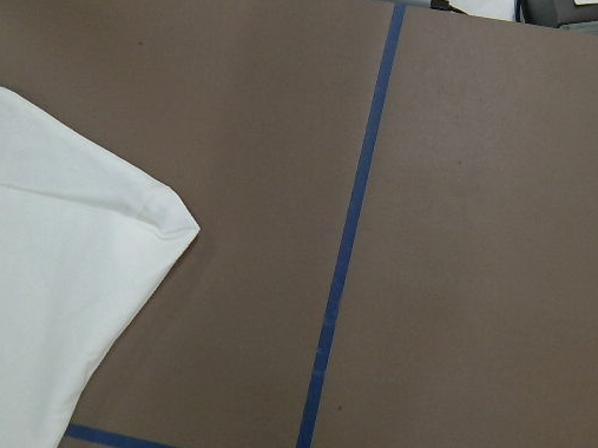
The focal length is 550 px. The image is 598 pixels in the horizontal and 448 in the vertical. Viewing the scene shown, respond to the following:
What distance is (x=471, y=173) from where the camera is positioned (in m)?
0.435

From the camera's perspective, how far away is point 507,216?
42.4 centimetres

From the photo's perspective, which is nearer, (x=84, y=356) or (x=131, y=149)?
(x=84, y=356)

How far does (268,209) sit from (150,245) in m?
0.096

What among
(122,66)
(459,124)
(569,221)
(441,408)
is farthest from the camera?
(122,66)

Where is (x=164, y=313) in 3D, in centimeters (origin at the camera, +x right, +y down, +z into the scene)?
(-10.4, 6.9, 42.7)

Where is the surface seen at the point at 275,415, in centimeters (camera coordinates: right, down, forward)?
(-1.7, 14.1, 39.9)

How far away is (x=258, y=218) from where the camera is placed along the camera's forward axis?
0.440 m

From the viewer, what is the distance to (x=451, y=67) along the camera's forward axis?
461 millimetres

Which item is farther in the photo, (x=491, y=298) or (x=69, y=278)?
(x=69, y=278)

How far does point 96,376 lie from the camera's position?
41.7cm

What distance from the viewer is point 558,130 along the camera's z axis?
439 mm

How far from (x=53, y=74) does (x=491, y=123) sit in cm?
37.7

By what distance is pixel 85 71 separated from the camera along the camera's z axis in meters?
0.488

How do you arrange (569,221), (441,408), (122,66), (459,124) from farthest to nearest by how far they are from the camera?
(122,66) > (459,124) > (569,221) > (441,408)

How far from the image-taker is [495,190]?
1.411 ft

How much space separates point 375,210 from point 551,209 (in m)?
0.139

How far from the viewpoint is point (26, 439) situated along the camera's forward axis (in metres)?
0.400

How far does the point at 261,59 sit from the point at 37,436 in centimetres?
34.4

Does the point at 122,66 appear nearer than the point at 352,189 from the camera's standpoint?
No

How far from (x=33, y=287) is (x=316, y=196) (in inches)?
9.18

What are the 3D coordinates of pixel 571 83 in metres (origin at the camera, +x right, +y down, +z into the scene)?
(0.228, -0.118, 0.448)

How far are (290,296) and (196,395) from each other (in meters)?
0.101
